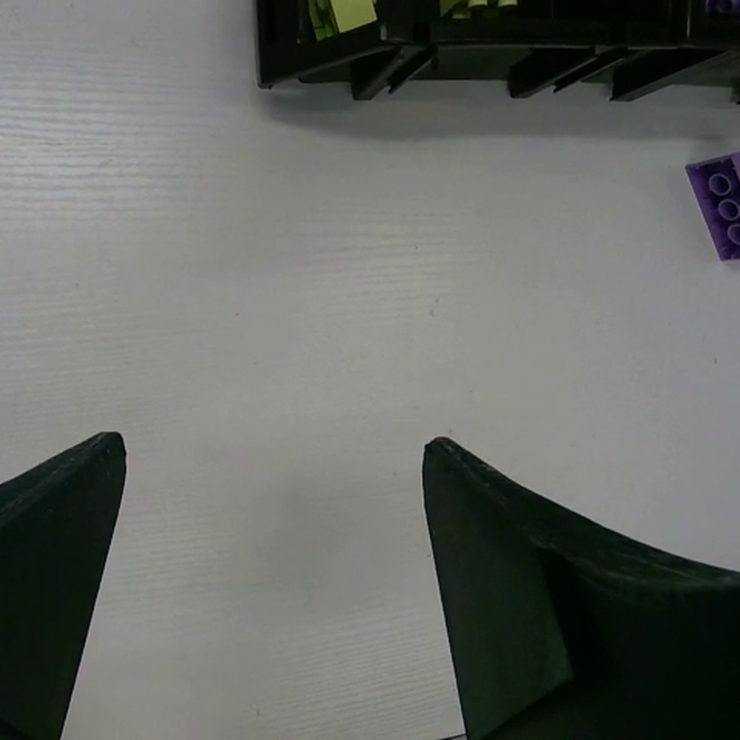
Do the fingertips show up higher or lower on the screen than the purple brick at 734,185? Lower.
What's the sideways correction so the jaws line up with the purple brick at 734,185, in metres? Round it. Right 0.25 metres.
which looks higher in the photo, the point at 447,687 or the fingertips The fingertips.
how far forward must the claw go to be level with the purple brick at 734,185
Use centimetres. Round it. 21 centimetres.
